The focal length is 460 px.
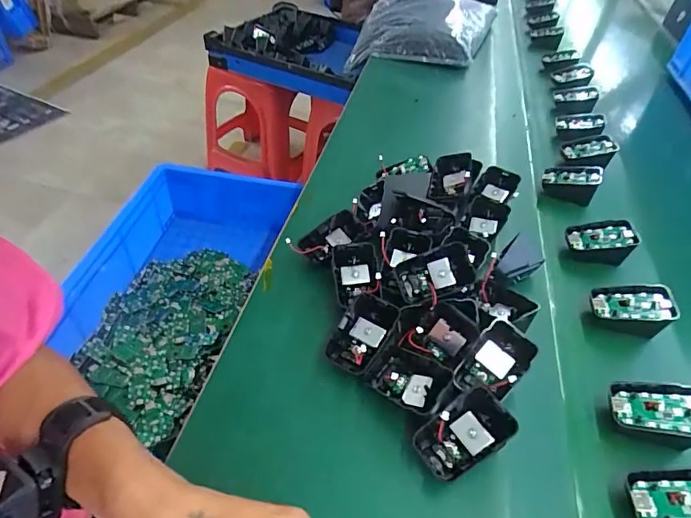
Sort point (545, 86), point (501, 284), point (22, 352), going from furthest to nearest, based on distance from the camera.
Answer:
point (545, 86), point (501, 284), point (22, 352)

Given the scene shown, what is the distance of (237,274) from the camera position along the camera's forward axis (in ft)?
3.09

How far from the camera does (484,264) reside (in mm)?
454

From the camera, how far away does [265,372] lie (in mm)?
388

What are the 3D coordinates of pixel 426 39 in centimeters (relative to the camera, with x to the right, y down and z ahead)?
(16.1, -43.5, 90.3)

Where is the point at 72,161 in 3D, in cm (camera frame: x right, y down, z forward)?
(-105.3, -37.5, 175.6)

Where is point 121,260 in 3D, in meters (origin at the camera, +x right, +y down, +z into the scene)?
(-0.458, 0.004, 0.929)

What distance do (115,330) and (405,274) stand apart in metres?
0.61

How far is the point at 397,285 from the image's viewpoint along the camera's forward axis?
453 millimetres

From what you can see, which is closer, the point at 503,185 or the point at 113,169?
the point at 503,185

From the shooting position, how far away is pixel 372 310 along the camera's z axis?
0.40 metres

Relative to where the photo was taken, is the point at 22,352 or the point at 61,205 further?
the point at 61,205

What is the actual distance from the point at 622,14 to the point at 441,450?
2012 mm

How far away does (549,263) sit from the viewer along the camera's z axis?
0.53m

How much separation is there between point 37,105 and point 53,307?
7.219ft

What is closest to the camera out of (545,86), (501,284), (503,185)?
(501,284)

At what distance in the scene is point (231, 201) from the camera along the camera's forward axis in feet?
3.50

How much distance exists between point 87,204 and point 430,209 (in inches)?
61.54

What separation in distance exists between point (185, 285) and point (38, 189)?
3.816 feet

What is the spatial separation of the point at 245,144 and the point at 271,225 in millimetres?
966

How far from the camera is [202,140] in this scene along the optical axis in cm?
216.1

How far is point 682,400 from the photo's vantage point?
0.36m
